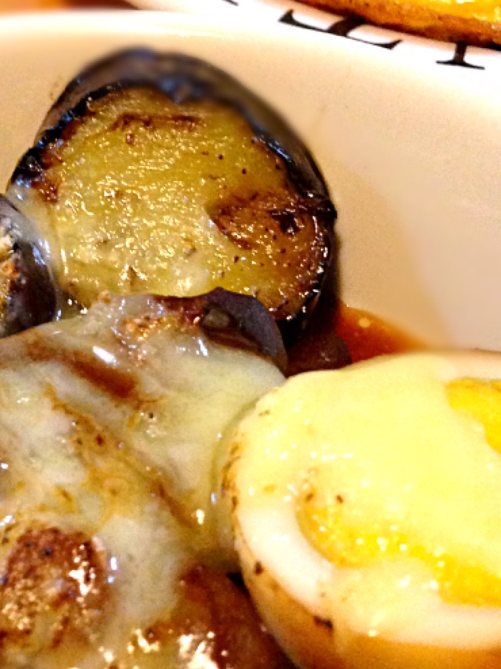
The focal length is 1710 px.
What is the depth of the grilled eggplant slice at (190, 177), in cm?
23.4
